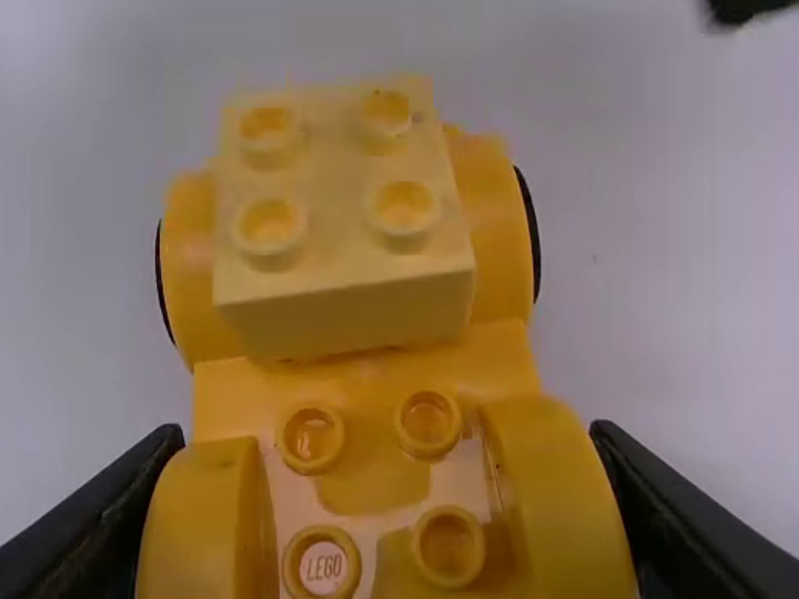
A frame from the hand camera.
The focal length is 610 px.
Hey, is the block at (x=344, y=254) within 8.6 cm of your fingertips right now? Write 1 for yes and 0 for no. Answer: 1
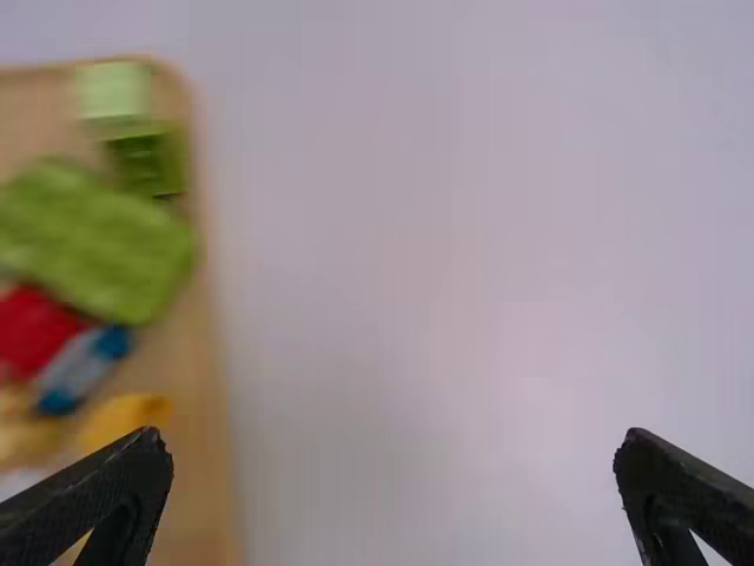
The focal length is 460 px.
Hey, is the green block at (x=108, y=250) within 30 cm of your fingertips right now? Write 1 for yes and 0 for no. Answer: 1
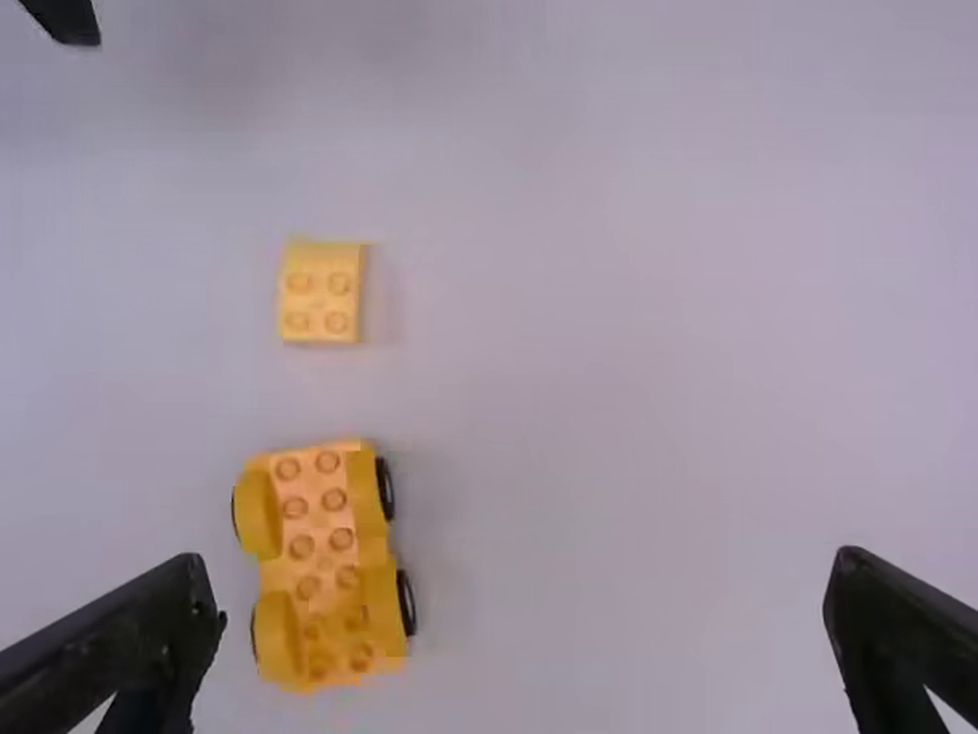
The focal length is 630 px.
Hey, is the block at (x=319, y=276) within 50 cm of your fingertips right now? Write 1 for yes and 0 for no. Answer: 1
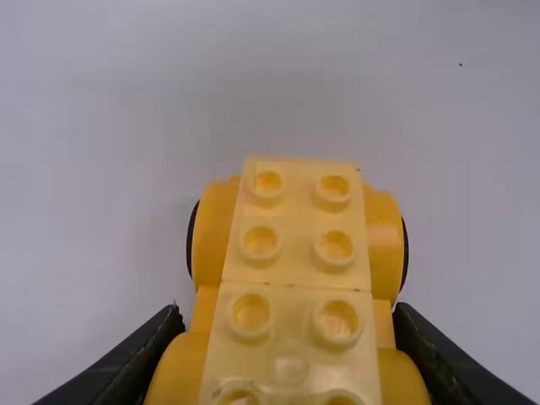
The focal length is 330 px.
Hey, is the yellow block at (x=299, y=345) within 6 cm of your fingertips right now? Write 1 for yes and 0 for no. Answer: 1
